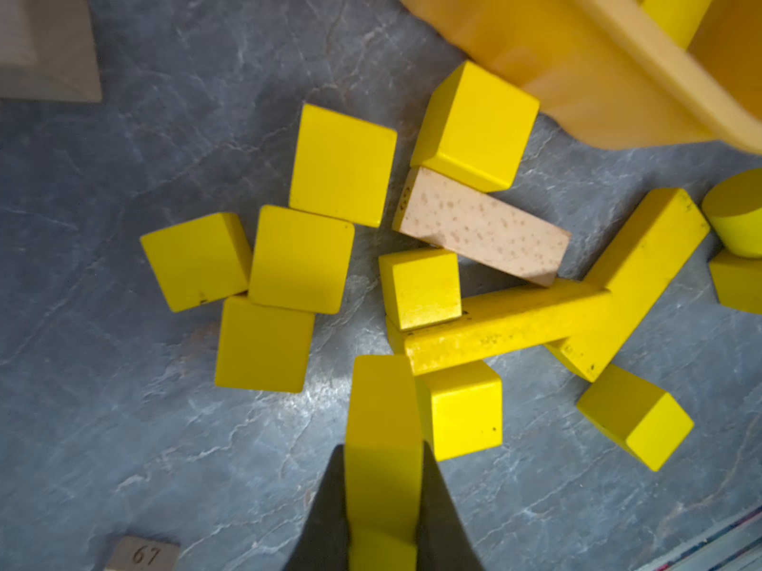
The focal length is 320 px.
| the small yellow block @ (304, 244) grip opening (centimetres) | 3 |
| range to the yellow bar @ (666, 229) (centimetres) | 15 |
